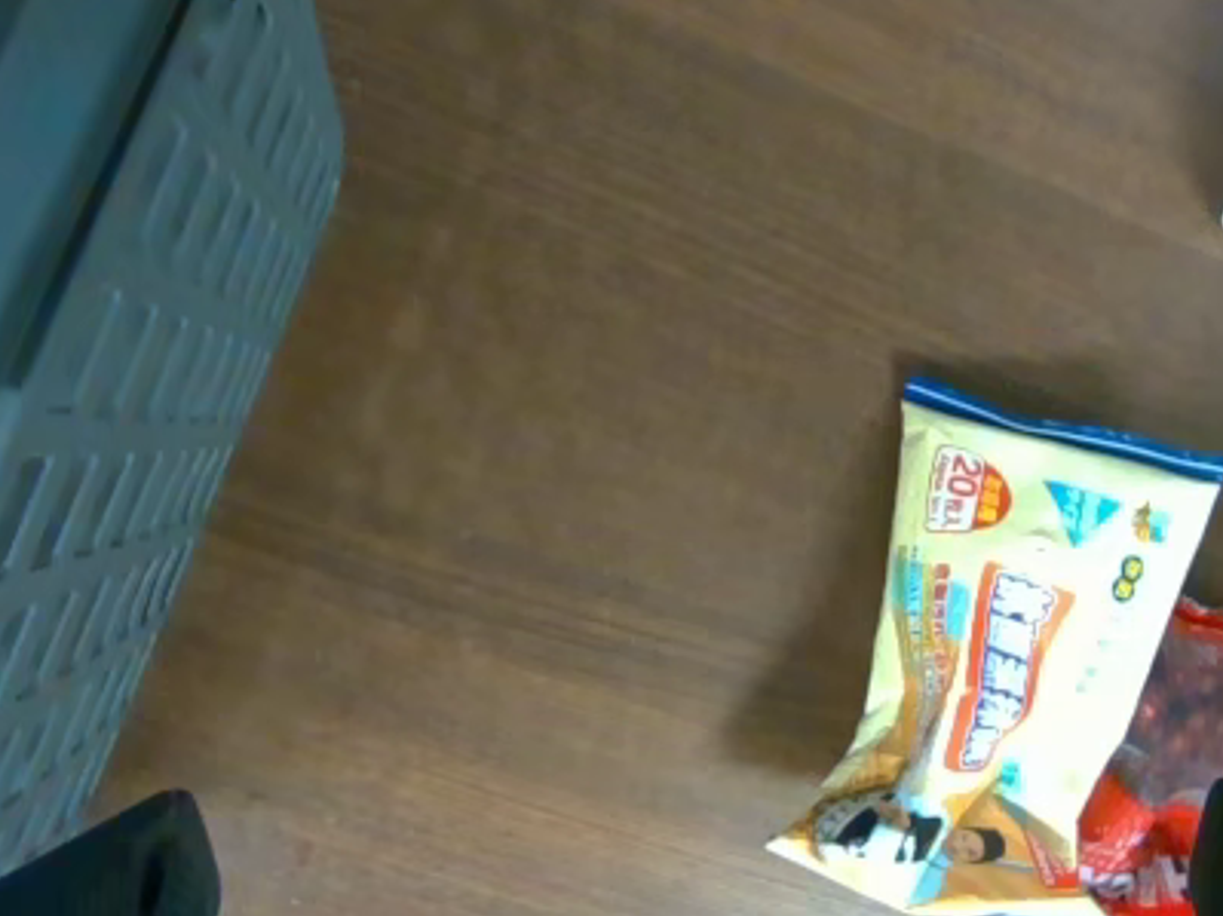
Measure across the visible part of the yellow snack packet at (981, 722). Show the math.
Actual size ≈ 21.1 cm
Opposite edges: (932, 913), (1059, 424)
Apparent size = √((1059 − 932)² + (913 − 424)²) = 505 px
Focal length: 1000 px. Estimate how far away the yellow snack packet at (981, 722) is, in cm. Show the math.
Distance = focal length × actual size ÷ apparent size = 1000 × 21.1 ÷ 505 = 41.8 cm
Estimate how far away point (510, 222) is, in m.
0.42
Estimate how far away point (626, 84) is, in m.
0.43
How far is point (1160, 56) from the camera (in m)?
0.46
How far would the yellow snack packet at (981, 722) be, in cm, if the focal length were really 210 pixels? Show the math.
Distance = focal length × actual size ÷ apparent size = 210 × 21.1 ÷ 505 = 8.8 cm
